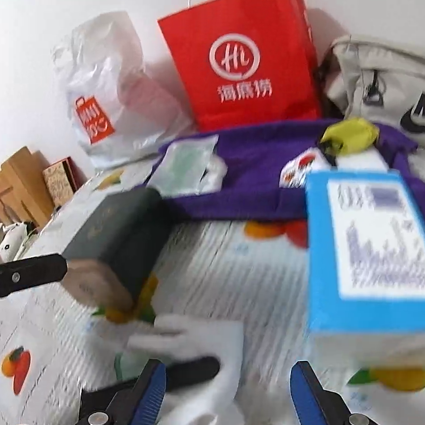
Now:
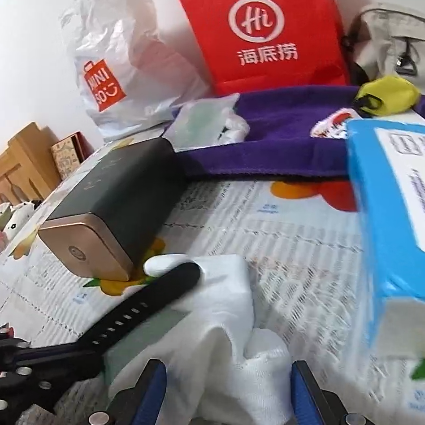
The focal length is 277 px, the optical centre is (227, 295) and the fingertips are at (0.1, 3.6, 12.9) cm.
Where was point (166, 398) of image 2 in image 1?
[164, 401]
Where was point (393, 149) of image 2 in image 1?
[338, 206]
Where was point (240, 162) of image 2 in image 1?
[218, 208]
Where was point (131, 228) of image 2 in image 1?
[130, 268]
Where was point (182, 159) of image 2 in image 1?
[169, 205]
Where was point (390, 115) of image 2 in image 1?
[350, 156]
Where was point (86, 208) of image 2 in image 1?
[93, 255]
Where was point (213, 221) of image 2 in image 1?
[197, 261]
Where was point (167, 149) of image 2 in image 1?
[156, 197]
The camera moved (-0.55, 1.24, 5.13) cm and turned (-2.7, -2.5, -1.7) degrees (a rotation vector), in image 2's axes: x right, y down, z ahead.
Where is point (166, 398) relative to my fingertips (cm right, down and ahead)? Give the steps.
Match in image 1: (164, 401)
Lens distortion: too large to triangulate
Depth ≈ 11.9 cm
Right of the camera ≈ -2.8 cm
Down from the camera ≈ 4.7 cm
From the fingertips = (right, down, depth) - fingertips = (-2.8, 4.7, 11.9) - (0.1, 3.6, 12.9) = (-2.9, 1.1, -1.0) cm
Between the fingers? maybe
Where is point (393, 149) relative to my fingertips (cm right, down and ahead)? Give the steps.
Match in image 1: (338, 206)
Lens distortion: too large to triangulate
Depth ≈ 12.3 cm
Right of the camera ≈ 9.7 cm
Down from the camera ≈ -8.5 cm
From the fingertips = (right, down, depth) - fingertips = (9.7, -8.5, 12.3) - (0.1, 3.6, 12.9) = (9.6, -12.1, -0.6) cm
Between the fingers? no
